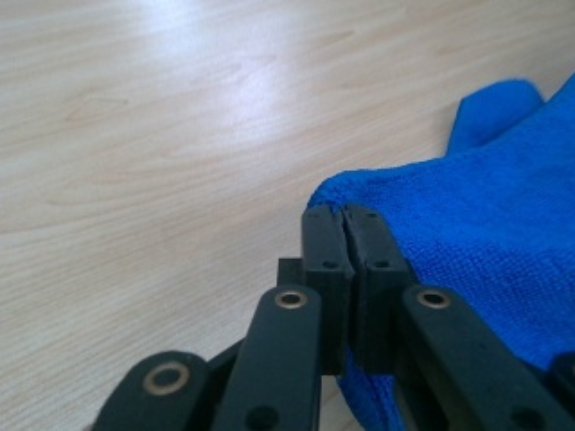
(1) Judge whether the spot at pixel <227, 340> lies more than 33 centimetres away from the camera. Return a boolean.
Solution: False
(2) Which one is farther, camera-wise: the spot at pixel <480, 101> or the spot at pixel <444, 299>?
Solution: The spot at pixel <480, 101>
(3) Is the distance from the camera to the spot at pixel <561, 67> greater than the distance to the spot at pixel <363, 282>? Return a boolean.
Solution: True
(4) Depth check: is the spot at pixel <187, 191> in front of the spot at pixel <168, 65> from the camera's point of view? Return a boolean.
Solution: True
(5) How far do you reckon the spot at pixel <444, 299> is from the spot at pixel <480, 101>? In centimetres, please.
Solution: 20.0 centimetres
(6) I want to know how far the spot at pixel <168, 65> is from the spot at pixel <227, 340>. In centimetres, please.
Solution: 17.8 centimetres
